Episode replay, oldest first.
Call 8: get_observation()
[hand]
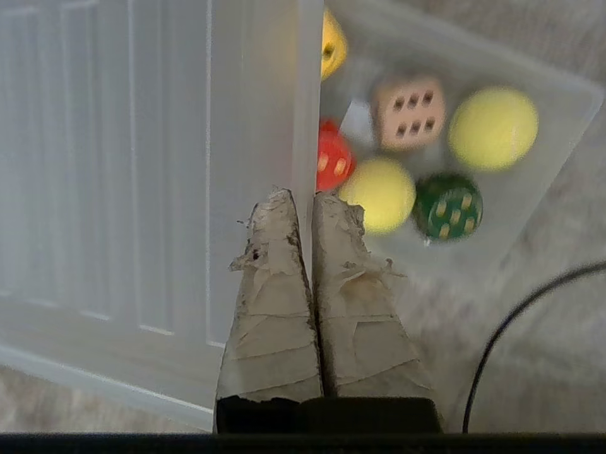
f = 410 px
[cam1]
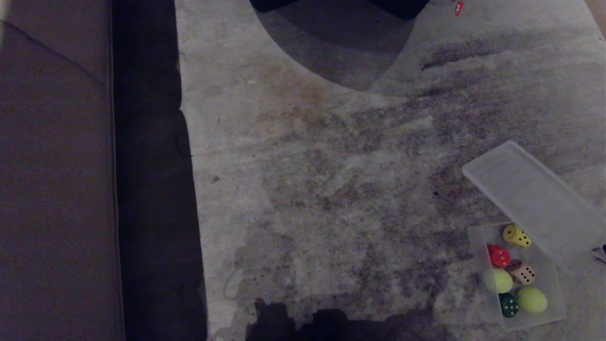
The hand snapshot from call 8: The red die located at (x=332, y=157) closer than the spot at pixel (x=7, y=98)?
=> No
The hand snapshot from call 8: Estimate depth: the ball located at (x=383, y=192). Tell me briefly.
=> About 35.6 centimeters.
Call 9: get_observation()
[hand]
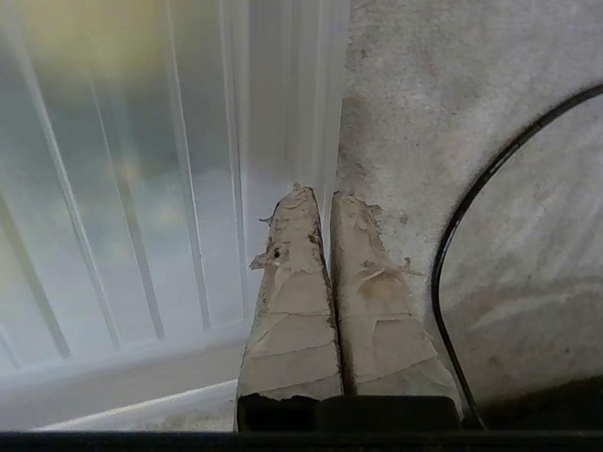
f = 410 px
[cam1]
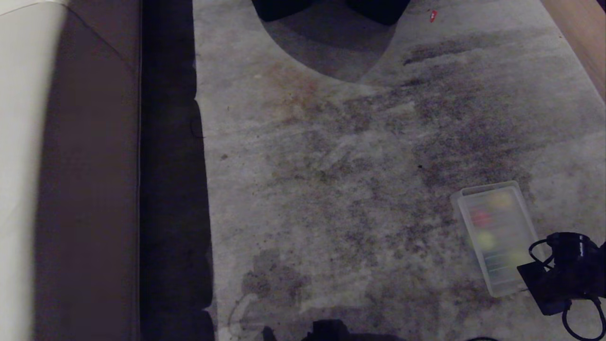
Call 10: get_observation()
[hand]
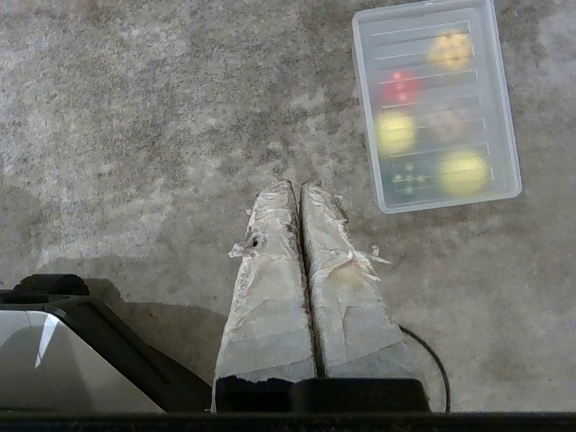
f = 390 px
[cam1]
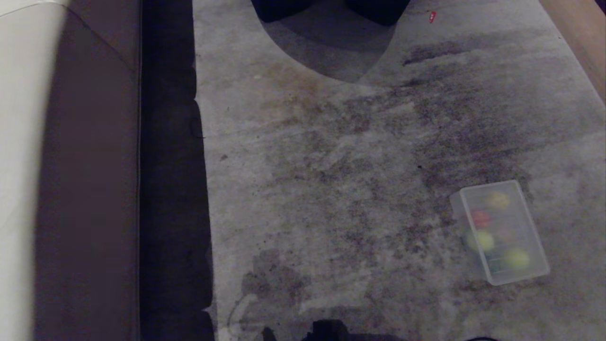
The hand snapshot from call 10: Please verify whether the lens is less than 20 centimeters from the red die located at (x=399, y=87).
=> No
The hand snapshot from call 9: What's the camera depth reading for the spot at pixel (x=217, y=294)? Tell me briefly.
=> Depth: 26.5 centimeters.
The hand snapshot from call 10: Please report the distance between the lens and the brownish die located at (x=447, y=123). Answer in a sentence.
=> The depth is 54.5 centimeters.
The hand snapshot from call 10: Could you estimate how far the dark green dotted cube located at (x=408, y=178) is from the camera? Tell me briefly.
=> About 54.3 centimeters.
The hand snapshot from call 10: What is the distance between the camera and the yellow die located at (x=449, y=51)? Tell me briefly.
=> Depth: 54.5 centimeters.
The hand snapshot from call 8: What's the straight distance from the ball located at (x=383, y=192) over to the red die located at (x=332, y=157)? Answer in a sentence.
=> It comes to 5.3 centimeters.
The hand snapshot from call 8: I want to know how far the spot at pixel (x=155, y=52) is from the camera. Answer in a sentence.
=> It's roughly 16.7 centimeters from the lens.
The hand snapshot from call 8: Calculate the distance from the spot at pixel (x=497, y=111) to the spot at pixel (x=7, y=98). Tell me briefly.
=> About 34.2 centimeters, straight-line.
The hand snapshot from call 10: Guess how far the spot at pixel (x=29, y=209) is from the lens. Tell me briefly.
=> 60.0 centimeters or so.
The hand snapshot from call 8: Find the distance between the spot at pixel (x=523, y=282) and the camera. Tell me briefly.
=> 46.4 centimeters or so.
